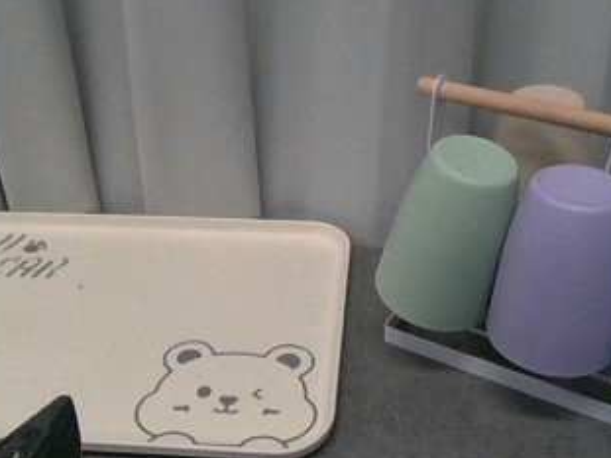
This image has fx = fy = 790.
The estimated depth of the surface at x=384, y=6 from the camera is 57.3 cm.
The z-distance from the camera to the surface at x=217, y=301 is 61.0 cm.
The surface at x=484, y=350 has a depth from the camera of 52.5 cm.
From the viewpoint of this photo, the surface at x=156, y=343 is 56.8 cm away.
